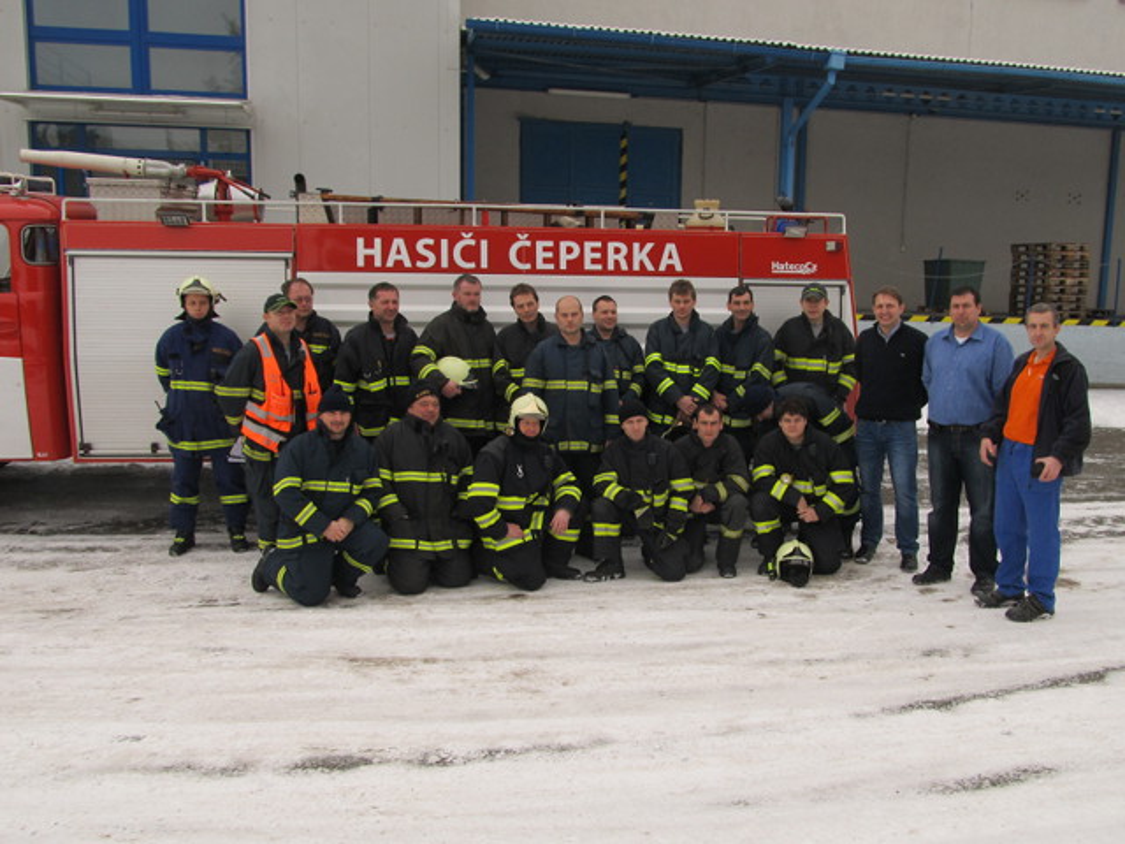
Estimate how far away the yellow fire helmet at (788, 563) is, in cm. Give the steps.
Edges: (802, 541), (785, 583)
Physical size ~ 28.2 cm
Apparent size = sqrt((802 - 785)**2 + (583 - 541)**2) = 45 px
Focal length ~ 930 px
Depth = focal length * physical size / apparent size = 930 * 28.2 / 45 = 582.8 cm
